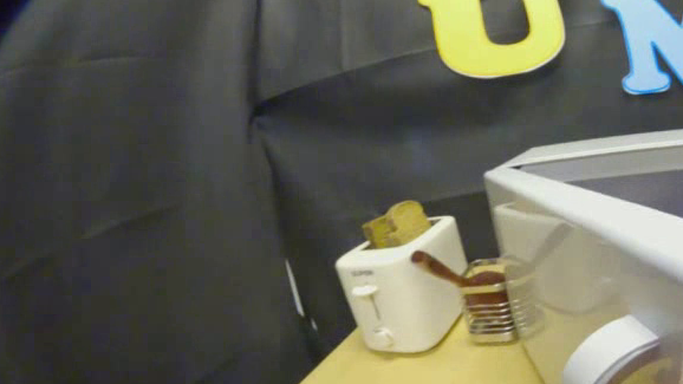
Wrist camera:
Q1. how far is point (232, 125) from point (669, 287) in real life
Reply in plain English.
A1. About 94.3 centimeters apart.

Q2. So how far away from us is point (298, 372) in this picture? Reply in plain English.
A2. I'd say 86.4 centimeters.

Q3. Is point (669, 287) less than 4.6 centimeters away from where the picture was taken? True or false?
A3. false

